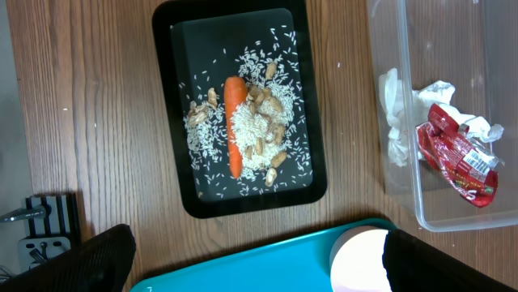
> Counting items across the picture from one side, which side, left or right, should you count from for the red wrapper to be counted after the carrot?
left
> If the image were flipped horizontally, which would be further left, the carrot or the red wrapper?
the red wrapper
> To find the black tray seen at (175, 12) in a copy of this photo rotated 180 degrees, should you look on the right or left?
right
